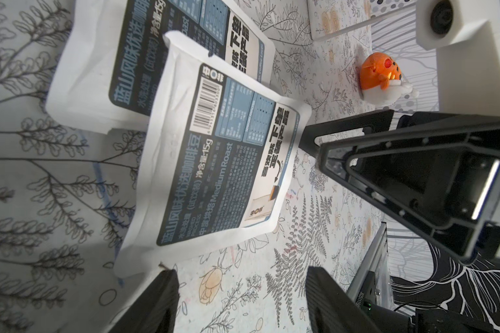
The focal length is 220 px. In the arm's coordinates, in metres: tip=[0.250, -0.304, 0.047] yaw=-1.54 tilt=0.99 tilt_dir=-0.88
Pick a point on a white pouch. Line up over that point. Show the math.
White pouch: pixel (225, 129)
Where the gripper would land: (189, 257)
Offset right in the picture ≈ 0.001 m
Offset up in the picture ≈ 0.061 m
Picture right, in the arm's axes = (cos(yaw), sin(yaw)) = (cos(-1.54), sin(-1.54)) = (0.031, -1.000)
Picture up, in the arm's axes = (-sin(yaw), cos(yaw)) = (1.000, 0.031)
Move = offset right × picture right + offset up × picture up = 0.001 × (0.031, -1.000) + 0.061 × (1.000, 0.031) = (0.061, 0.001) m
Goal = tip + move = (0.250, -0.304) + (0.061, 0.001) = (0.311, -0.303) m
Distance to move = √(0.061² + 0.001²) = 0.061 m
Already lined up (within 0.02 m)? 0.061 ≥ 0.02, so no
